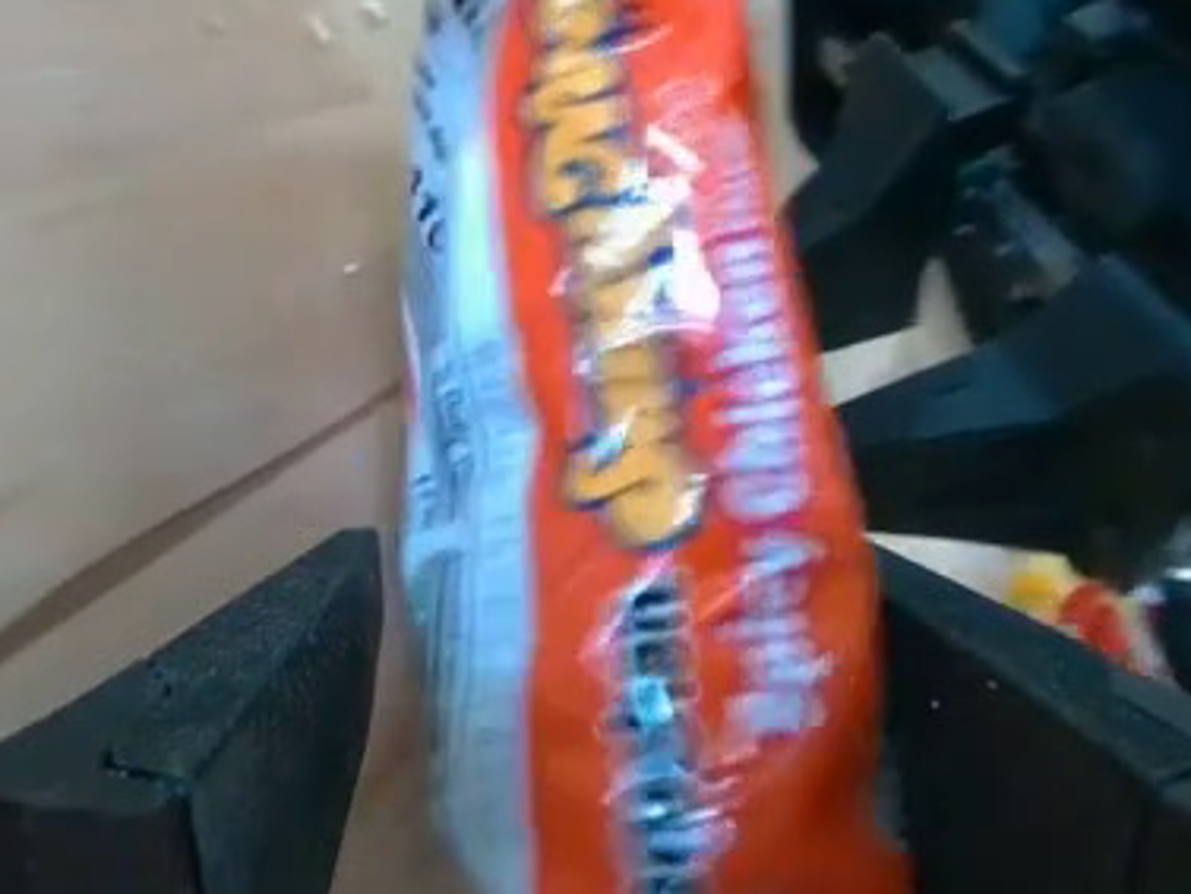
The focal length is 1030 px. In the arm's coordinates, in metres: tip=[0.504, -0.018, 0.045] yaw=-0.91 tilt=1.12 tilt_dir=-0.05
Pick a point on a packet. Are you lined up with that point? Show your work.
Packet: at (639, 418)
Spot straight below the gripper: (311, 621)
Gap right in the image ~ -0.022 m (measured parallel to the ground, though from here the point appears right of the landing spot)
Gap up in the image ~ 0.006 m
Image right, in the arm's axes = (cos(yaw), sin(yaw)) = (cos(-0.91), sin(-0.91)) = (0.614, -0.790)
Image up, in the arm's axes = (-sin(yaw), cos(yaw)) = (0.790, 0.614)
Move = gap right * image right + gap up * image up = -0.022 * (0.614, -0.790) + 0.006 * (0.790, 0.614) = (-0.009, 0.021) m
Goal = tip + move = (0.504, -0.018) + (-0.009, 0.021) = (0.495, 0.003) m
Distance to move = sqrt((-0.009)**2 + 0.021**2) = 0.023 m
Lined up (within 0.02 m)? 0.023 >= 0.02, so no
